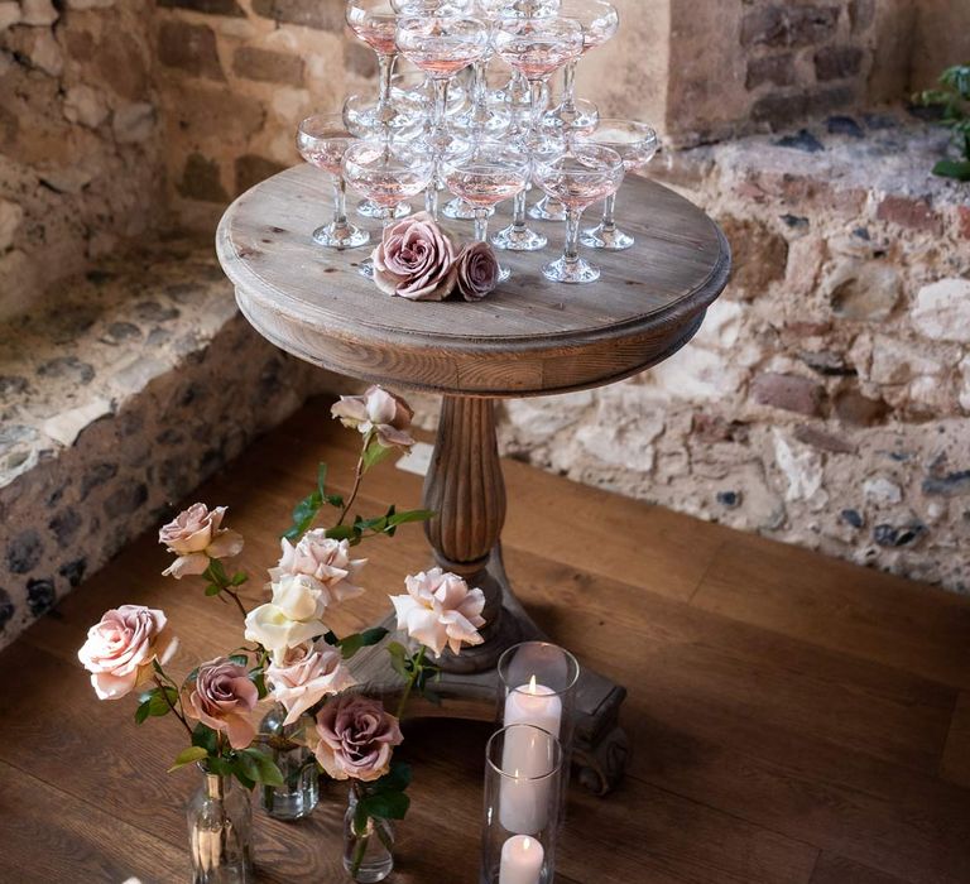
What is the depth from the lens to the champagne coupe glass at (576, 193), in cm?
174.2
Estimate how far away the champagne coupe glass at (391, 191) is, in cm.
176.5
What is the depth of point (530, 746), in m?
1.697
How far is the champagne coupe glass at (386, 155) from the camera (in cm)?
196.7
